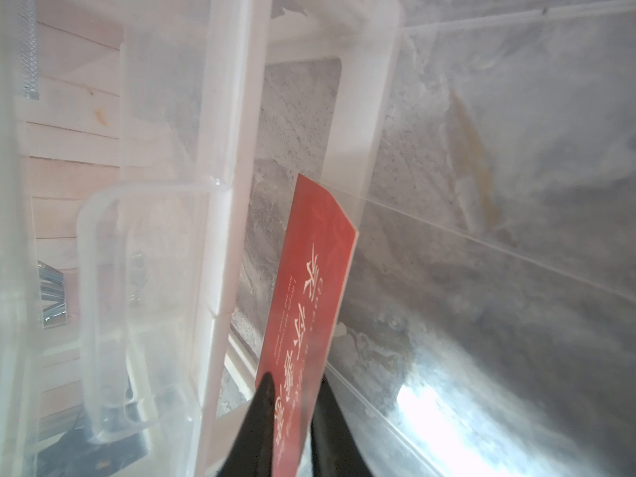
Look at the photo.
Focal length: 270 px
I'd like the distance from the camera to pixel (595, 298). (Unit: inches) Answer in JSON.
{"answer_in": 3.2}
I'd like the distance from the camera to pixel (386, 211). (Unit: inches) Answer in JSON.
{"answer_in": 4.8}
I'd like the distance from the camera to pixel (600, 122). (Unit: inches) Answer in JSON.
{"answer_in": 3.1}
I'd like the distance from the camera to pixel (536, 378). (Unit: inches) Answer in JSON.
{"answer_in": 3.6}
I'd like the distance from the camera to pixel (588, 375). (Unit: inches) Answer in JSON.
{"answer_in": 3.3}
